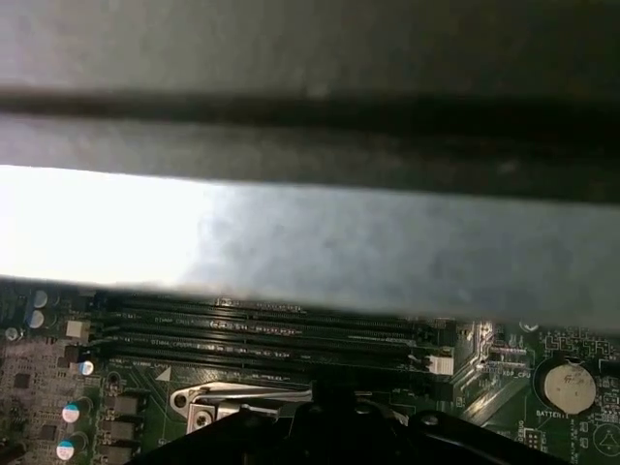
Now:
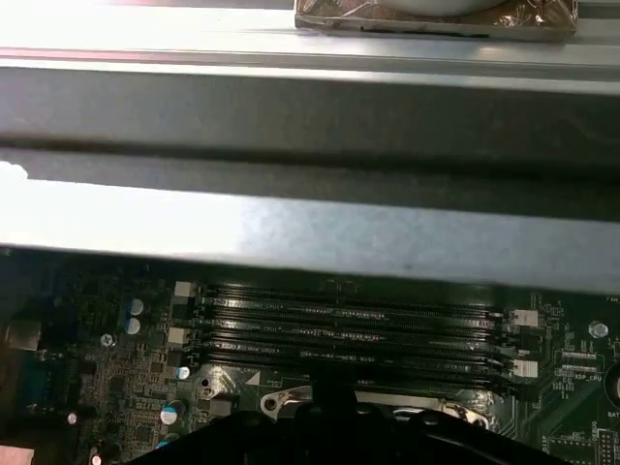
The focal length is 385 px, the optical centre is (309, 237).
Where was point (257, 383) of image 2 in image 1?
[167, 378]
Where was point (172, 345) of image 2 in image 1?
[72, 339]
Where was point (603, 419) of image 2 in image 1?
[530, 419]
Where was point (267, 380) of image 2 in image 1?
[178, 375]
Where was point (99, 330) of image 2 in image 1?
[4, 324]
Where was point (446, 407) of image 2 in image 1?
hidden
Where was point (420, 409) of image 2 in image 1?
hidden
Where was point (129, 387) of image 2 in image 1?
[35, 384]
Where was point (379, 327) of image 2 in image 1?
[295, 321]
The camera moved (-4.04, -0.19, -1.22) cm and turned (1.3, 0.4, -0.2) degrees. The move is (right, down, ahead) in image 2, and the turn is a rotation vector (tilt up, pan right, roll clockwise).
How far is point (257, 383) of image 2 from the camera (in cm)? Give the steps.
Match in image 1: (167, 378)
Lens distortion: small
Without the rotation = (167, 378) rotated by (-1.3, -0.4, 0.2) degrees = (162, 388)
Disparity in x = 162 - 257 = -95 px
Pixels from centre = 162 - 309 = -147 px
Depth = (focal length * move right - pixels from centre * move ahead) / disparity = (385 * (-4.04) - (-147) * (-1.22)) / (-95) = (-1555.4 - 179.34) / (-95) = -1734.74 / (-95) = 18.3 cm
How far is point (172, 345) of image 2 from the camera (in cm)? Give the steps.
Match in image 1: (72, 339)
Lens distortion: small
Without the rotation = (72, 339) rotated by (-1.3, -0.4, 0.2) degrees = (66, 348)
Disparity in x = 66 - 172 = -106 px
Pixels from centre = 66 - 309 = -243 px
Depth = (focal length * move right - pixels from centre * move ahead) / disparity = (385 * (-4.04) - (-243) * (-1.22)) / (-106) = (-1555.4 - 296.46) / (-106) = -1851.86 / (-106) = 17.5 cm
